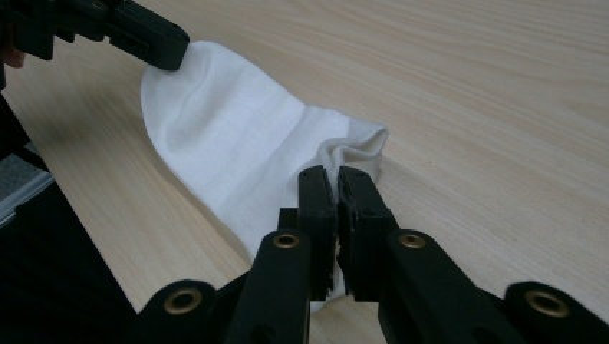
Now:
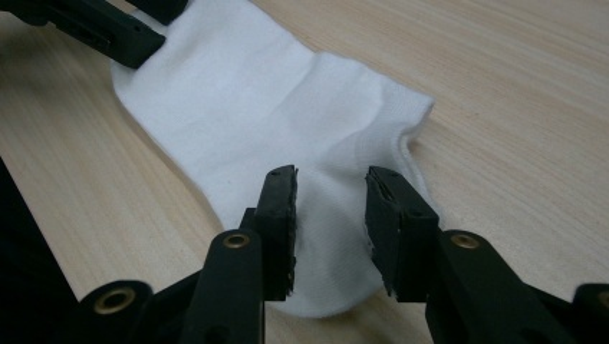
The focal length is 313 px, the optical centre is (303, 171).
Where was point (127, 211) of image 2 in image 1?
[171, 246]
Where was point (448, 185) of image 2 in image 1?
[409, 217]
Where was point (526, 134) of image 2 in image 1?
[466, 176]
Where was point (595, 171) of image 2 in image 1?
[514, 202]
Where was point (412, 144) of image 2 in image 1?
[380, 183]
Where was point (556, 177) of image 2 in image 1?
[487, 207]
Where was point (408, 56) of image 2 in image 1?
[379, 119]
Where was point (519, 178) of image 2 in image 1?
[460, 209]
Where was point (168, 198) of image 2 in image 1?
[202, 235]
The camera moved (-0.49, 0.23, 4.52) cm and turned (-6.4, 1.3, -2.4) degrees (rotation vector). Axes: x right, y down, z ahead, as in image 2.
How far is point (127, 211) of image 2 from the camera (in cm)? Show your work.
In image 1: (171, 246)
Lens distortion: small
Corrected for the turn = (171, 246) rotated by (6.4, -1.3, 2.4) degrees = (163, 205)
Parallax in x = 163 - 127 = 36 px
Pixels from centre = 163 - 303 = -140 px
Depth = (focal length × move right - pixels from centre × move ahead) / parallax = (313 × (-0.49) - (-140) × 4.52) / 36 = (-153.37 - (-632.8)) / 36 = 479.43 / 36 = 13.3 cm
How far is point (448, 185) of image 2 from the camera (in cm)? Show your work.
In image 1: (409, 217)
Lens distortion: small
Corrected for the turn = (409, 217) rotated by (6.4, -1.3, 2.4) degrees = (399, 186)
Parallax in x = 399 - 448 = -49 px
Pixels from centre = 399 - 303 = 96 px
Depth = (focal length × move right - pixels from centre × move ahead) / parallax = (313 × (-0.49) - 96 × 4.52) / (-49) = (-153.37 - 433.92) / (-49) = -587.29 / (-49) = 12.0 cm
